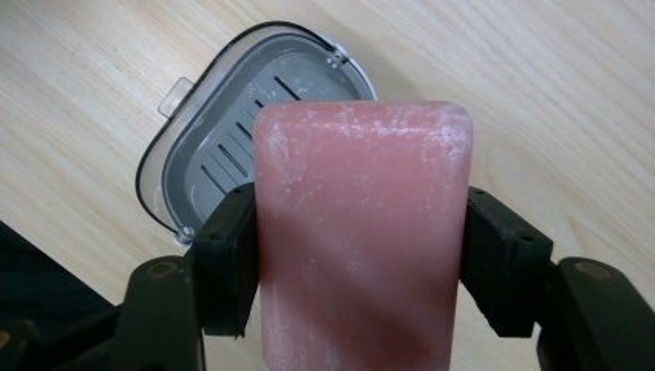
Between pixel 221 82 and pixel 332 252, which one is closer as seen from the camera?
pixel 332 252

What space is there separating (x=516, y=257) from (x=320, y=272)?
4.1 cm

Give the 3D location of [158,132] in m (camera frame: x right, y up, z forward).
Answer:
(-0.109, 0.034, 0.215)

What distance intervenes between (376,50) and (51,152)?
0.224m

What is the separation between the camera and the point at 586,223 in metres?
0.209

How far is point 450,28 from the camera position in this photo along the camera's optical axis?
0.192 meters

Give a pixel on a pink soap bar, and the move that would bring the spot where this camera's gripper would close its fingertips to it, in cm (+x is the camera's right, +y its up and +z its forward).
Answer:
[363,232], offset (-0.1, -0.4, -3.8)

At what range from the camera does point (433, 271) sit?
0.075 m

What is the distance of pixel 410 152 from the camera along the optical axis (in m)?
0.070

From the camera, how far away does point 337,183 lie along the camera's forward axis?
73mm

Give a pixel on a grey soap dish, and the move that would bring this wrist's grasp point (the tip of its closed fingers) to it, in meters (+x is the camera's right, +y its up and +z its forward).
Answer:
(232, 139), offset (-0.061, 0.032, 0.074)

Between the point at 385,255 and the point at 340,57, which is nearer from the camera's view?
the point at 385,255

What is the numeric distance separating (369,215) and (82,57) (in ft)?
0.755

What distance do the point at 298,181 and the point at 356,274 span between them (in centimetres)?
2.5

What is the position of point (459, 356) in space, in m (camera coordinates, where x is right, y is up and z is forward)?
(0.093, -0.120, 0.235)

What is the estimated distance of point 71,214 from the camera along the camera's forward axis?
234 mm

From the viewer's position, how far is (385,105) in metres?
0.073

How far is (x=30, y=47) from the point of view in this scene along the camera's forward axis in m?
0.211

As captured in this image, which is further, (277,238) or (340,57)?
(340,57)
